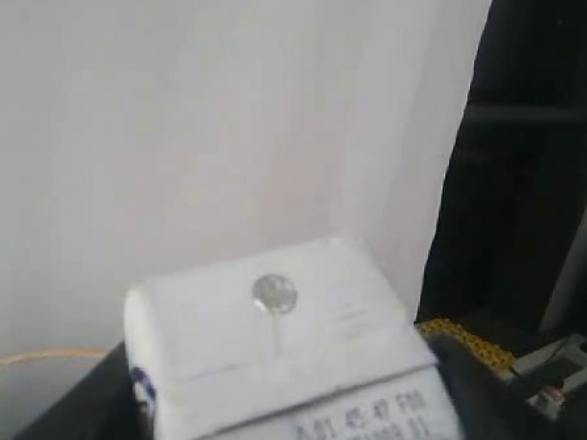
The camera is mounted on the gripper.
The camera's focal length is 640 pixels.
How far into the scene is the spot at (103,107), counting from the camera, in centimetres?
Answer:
53.3 centimetres
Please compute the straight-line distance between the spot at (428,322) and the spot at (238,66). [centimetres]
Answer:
187.8 centimetres
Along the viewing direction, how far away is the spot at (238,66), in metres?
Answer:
0.596 metres
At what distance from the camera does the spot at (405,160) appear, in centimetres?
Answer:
79.0 centimetres
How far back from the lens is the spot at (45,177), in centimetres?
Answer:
52.9 centimetres
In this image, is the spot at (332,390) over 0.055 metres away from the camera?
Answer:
yep
